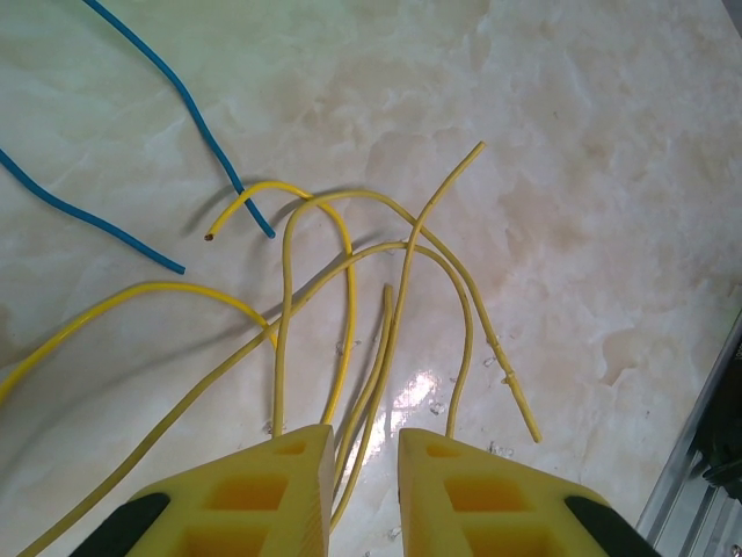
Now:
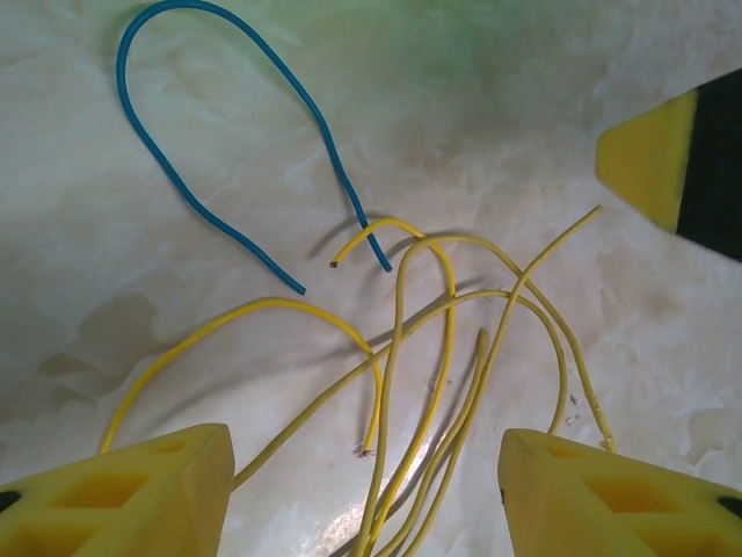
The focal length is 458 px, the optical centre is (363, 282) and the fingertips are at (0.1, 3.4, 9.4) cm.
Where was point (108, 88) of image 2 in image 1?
out of view
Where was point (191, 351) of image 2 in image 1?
[60, 351]
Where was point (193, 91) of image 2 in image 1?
[17, 61]
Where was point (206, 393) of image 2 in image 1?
[87, 396]
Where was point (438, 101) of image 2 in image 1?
[312, 51]
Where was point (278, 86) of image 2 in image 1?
[123, 50]
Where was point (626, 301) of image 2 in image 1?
[532, 237]
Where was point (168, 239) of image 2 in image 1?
[13, 234]
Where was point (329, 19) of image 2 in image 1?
out of view
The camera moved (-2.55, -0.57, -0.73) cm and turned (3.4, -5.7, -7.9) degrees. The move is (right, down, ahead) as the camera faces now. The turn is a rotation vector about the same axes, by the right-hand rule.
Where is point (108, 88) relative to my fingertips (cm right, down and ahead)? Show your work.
In image 1: out of view, so can't triangulate
Depth by eye ~ 16.6 cm
Right of the camera ~ -9.4 cm
Down from the camera ~ -7.1 cm
From the fingertips = (right, down, depth) - fingertips = (-9.4, -7.1, 16.6) - (0.1, 3.4, 9.4) = (-9.5, -10.5, 7.2) cm
Would the fingertips close on that exact spot? no
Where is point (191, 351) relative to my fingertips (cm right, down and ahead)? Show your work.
In image 1: (60, 351)
Lens distortion: small
Corrected for the turn = (60, 351) rotated by (-3.4, 5.7, 7.9) degrees = (112, 337)
Disparity in x = 112 - 191 = -79 px
Pixels from centre = 112 - 363 = -251 px
Depth = (focal length * move right - pixels from centre * move ahead) / disparity = (458 * (-2.55) - (-251) * (-0.73)) / (-79) = (-1167.9 - 183.23) / (-79) = -1351.13 / (-79) = 17.1 cm
Right of the camera = (x - centre x) * depth / focal length = (191 - 363) * 17.1 / 458 = -6.4 cm
Down from the camera = (y - centre y) * depth / focal length = (351 - 282) * 17.1 / 458 = 2.6 cm
From the fingertips = (right, down, depth) - fingertips = (-6.4, 2.6, 17.1) - (0.1, 3.4, 9.4) = (-6.5, -0.8, 7.7) cm
Would the fingertips close on that exact spot? no
